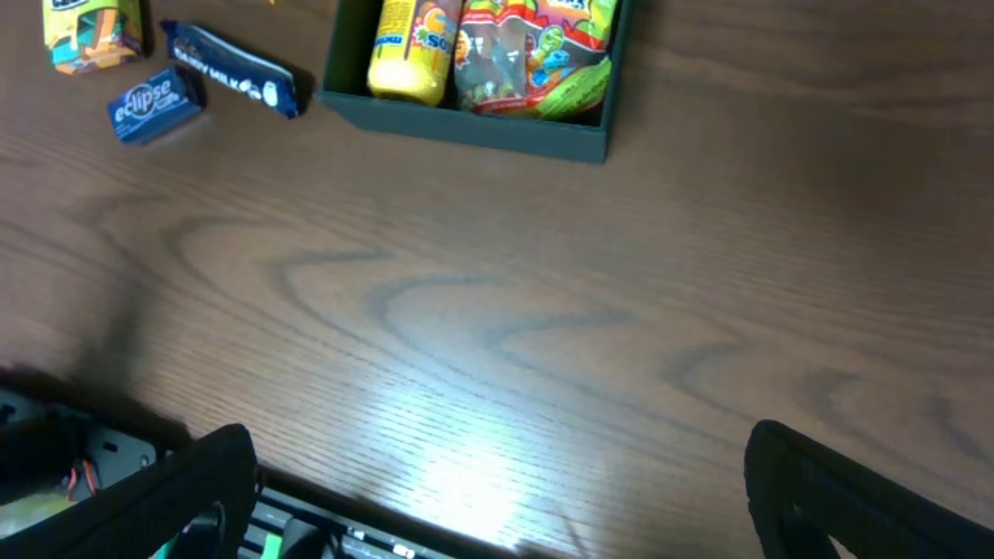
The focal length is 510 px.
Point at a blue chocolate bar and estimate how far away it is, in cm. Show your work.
Location: (160, 103)
Opposite edges: (113, 128), (196, 83)
Apparent span = sqrt((196 - 113)^2 + (128 - 83)^2) = 94 px
True span: about 8.4 cm
Depth = focal length * true span / apparent span = 510 * 8.4 / 94 = 45.6 cm
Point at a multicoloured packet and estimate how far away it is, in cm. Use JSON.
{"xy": [533, 62], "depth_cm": 35.9}
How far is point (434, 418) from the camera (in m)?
0.401
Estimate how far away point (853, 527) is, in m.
0.067
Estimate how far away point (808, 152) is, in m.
0.359
